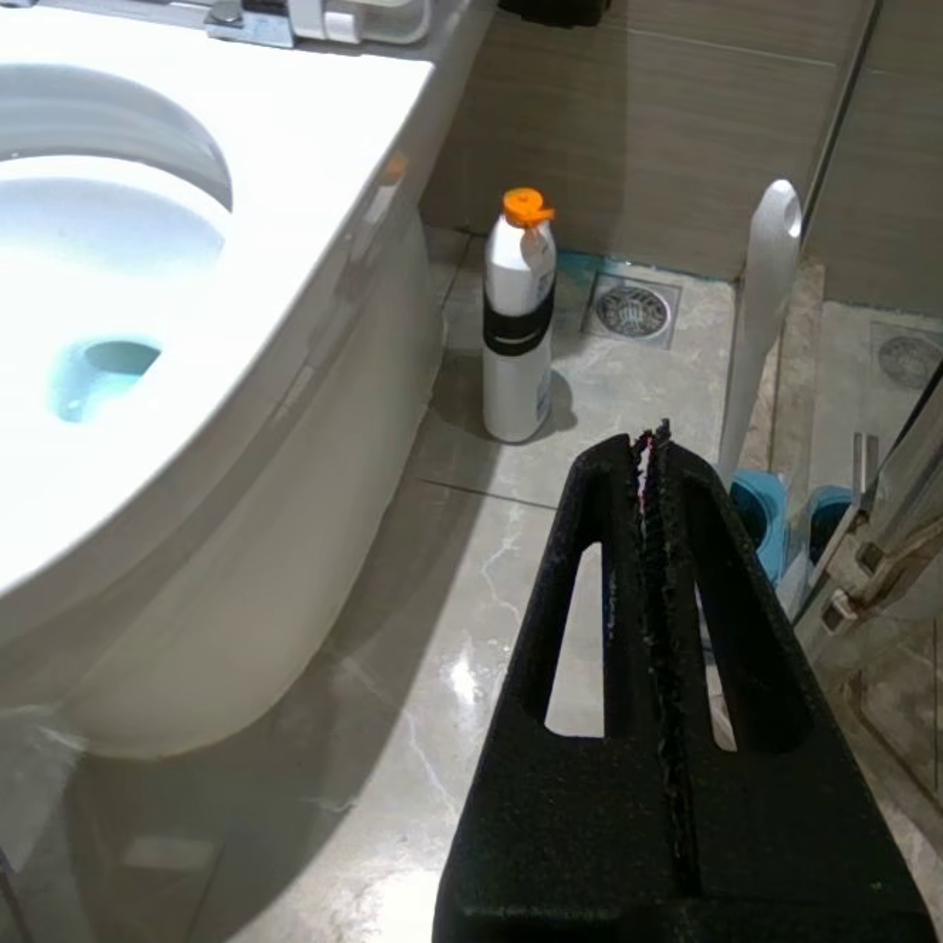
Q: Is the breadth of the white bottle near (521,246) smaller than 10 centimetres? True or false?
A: True.
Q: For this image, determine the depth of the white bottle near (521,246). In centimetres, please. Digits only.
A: 72.6
